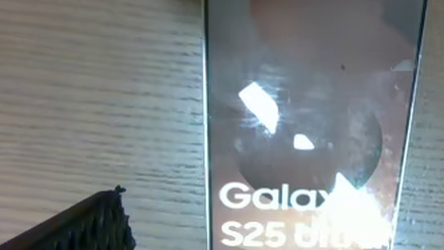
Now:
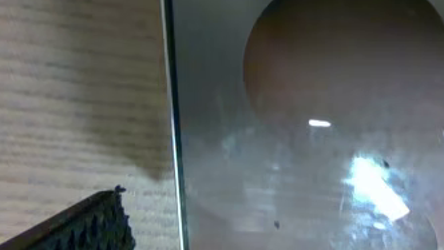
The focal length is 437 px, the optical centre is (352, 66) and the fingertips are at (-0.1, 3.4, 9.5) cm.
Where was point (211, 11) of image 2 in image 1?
out of view
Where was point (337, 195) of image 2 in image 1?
[311, 91]
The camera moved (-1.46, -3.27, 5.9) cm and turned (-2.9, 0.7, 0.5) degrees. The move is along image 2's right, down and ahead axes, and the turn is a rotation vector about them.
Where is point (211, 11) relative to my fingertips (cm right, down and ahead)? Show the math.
Same point in image 1: out of view, so can't triangulate
Depth by eye ~ 9.7 cm
Right of the camera = (x - centre x) * depth / focal length = (211 - 352) * 9.7 / 437 = -3.1 cm
Down from the camera = (y - centre y) * depth / focal length = (11 - 66) * 9.7 / 437 = -1.2 cm
From the fingertips = (right, down, depth) - fingertips = (-3.1, -1.2, 9.7) - (-0.1, 3.4, 9.5) = (-3.0, -4.6, 0.2) cm
Between the fingers? no
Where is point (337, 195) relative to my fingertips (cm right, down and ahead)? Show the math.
Same point in image 1: (311, 91)
Lens distortion: small
Without the rotation = (311, 91) rotated by (2.9, -0.7, -0.5) degrees = (306, 69)
Shift in y = 69 - 195 = -126 px
Pixels from centre = 69 - 66 = 3 px
Depth = (focal length * move down - pixels from centre * move ahead) / shift = (437 * (-3.27) - 3 * 5.9) / (-126) = (-1428.99 - 17.7) / (-126) = -1446.69 / (-126) = 11.5 cm
Right of the camera = (x - centre x) * depth / focal length = (337 - 352) * 11.5 / 437 = -0.4 cm
Down from the camera = (y - centre y) * depth / focal length = (195 - 66) * 11.5 / 437 = 3.4 cm
From the fingertips = (right, down, depth) - fingertips = (-0.4, 3.4, 11.5) - (-0.1, 3.4, 9.5) = (-0.3, 0.0, 2.0) cm
Between the fingers? no
